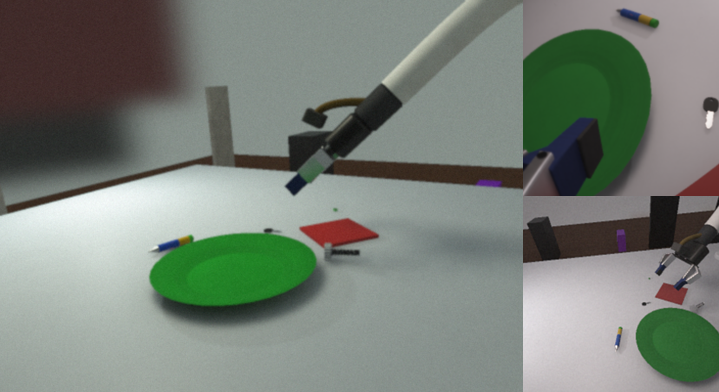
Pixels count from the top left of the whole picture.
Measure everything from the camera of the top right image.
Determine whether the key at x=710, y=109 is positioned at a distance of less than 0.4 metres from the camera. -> yes
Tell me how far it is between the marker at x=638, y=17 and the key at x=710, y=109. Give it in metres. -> approx. 0.180 metres
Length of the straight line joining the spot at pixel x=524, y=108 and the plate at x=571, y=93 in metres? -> approx. 0.086 metres
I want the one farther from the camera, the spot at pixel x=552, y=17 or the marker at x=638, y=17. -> the spot at pixel x=552, y=17
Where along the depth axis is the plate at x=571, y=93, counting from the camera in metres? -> approx. 0.269 metres
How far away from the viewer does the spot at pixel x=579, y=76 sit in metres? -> approx. 0.279 metres
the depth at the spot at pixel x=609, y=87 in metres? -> approx. 0.254 metres
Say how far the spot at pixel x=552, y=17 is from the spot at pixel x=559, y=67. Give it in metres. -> approx. 0.165 metres
